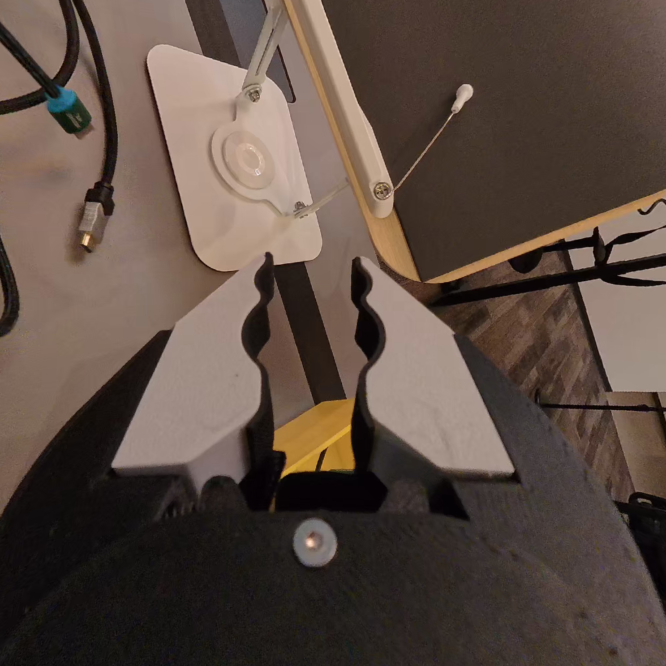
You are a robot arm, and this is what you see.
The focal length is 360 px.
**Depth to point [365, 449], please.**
79 millimetres

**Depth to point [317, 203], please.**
338 millimetres

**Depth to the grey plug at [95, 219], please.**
250 millimetres

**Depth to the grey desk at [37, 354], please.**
235 millimetres

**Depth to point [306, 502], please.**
320 millimetres

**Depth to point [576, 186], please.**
253 millimetres

